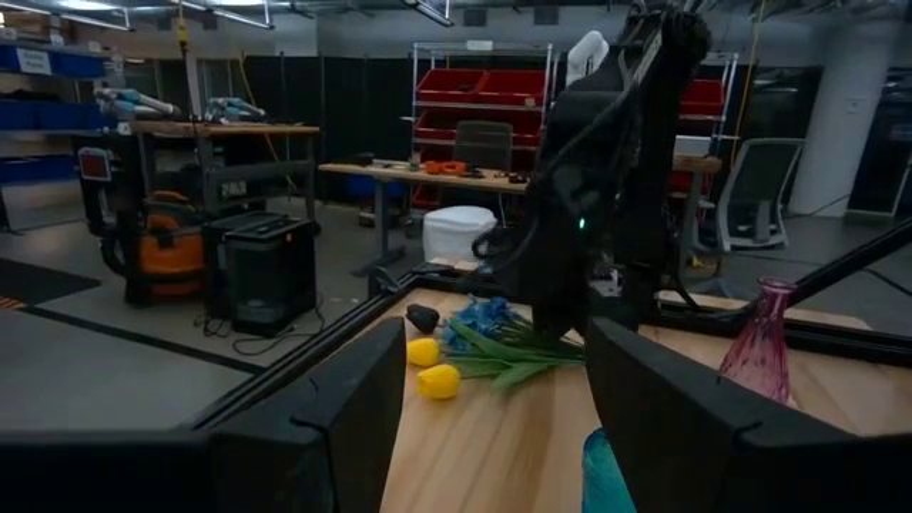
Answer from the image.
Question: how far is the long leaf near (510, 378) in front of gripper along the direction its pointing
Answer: 34.3cm

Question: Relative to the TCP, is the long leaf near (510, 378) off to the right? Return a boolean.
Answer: true

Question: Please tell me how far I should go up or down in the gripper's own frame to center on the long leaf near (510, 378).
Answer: down by 24.4cm

